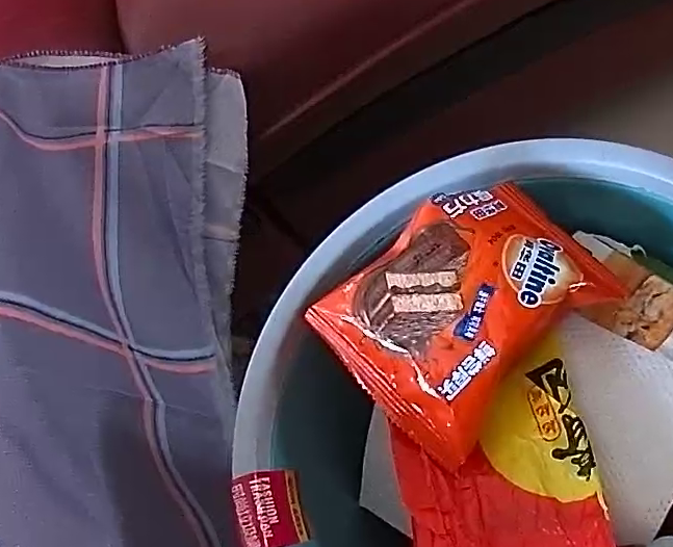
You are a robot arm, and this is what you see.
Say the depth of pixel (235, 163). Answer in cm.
42.5
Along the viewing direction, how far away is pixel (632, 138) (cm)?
68.2
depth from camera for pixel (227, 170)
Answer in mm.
427
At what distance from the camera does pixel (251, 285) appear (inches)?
24.0
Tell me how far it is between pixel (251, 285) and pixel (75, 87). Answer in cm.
26.4
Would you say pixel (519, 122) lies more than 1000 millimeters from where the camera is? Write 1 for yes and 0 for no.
0
